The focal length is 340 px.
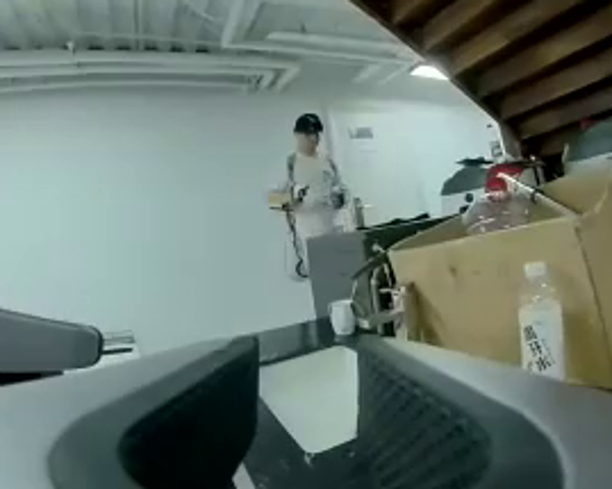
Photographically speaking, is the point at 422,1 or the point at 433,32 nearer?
the point at 422,1

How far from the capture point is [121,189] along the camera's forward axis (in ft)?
8.14

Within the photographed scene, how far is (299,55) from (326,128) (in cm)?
83.4

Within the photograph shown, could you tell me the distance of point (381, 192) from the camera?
3.52 m

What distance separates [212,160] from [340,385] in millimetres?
2299

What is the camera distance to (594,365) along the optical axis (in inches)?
17.63

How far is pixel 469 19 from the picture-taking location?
163.1 cm

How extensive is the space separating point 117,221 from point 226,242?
2.887ft

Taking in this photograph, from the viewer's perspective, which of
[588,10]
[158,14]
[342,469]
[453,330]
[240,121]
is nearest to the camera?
[342,469]

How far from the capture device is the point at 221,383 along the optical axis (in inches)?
3.63

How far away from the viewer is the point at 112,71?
2.10m

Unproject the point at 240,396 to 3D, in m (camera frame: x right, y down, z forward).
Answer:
(-0.019, 0.046, 0.101)

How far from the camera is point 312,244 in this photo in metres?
1.66

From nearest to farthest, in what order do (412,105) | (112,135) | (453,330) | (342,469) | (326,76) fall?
(342,469), (453,330), (112,135), (326,76), (412,105)

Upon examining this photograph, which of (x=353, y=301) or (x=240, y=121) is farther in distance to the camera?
(x=240, y=121)

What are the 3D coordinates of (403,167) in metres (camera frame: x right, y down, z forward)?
(1.096, -0.835, 3.661)

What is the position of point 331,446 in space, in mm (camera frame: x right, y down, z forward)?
(41, 345, 565)

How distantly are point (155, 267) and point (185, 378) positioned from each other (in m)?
2.74

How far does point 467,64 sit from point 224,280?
8.050 ft

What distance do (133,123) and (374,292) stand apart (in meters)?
2.38

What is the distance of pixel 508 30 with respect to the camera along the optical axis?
1.63 m

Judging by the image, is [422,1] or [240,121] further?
[240,121]

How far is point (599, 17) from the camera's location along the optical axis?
51.24 inches
